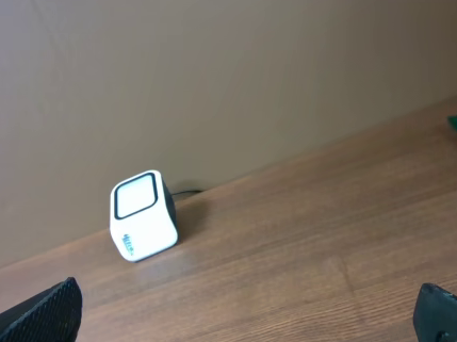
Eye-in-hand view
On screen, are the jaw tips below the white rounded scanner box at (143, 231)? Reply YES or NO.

YES.

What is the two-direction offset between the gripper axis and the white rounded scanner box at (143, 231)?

Left: 0.154m / down: 0.214m.

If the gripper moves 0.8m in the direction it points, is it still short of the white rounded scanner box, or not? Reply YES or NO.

NO.

